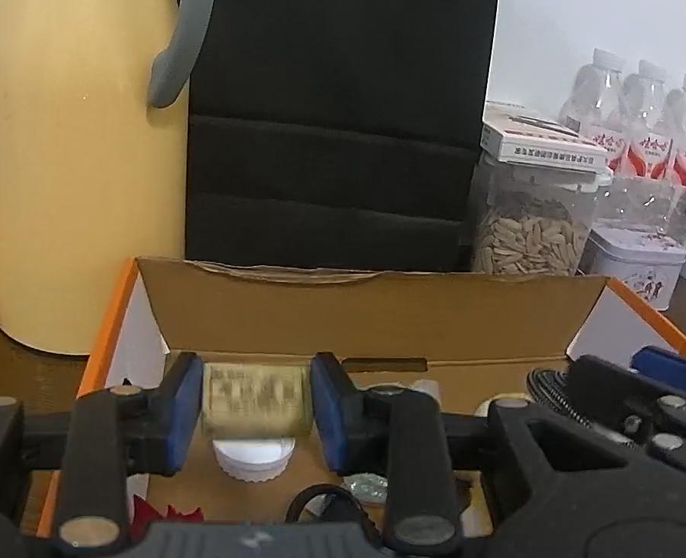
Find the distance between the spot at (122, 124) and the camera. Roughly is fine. About 28 cm from the camera.
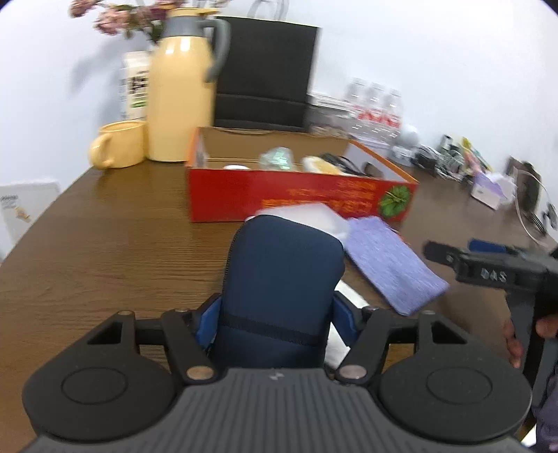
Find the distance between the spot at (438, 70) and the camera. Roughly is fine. About 63 cm from the camera.
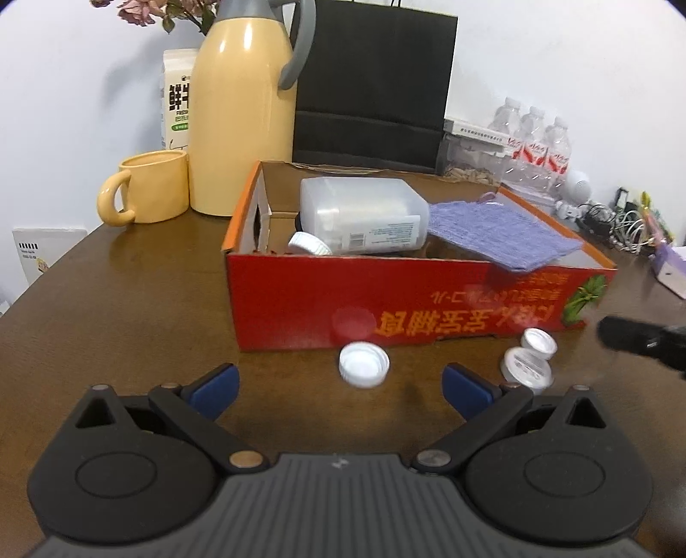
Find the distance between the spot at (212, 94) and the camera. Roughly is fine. About 29 cm from the camera.
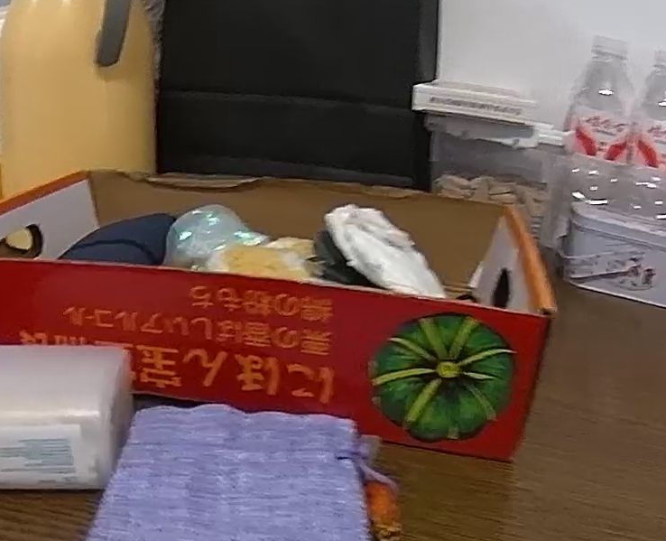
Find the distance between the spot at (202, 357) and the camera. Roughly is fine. About 29 cm from the camera.
